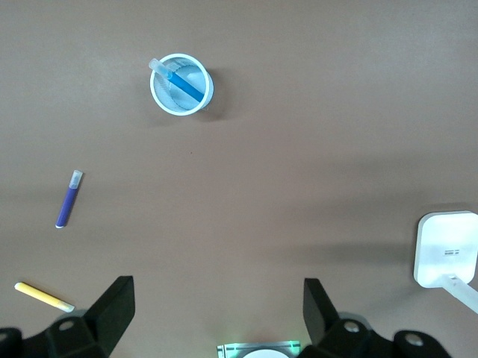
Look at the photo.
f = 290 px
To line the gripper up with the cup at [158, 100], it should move 4.5in left and 5.9in up.
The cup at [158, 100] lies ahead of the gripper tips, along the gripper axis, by 12.0in.
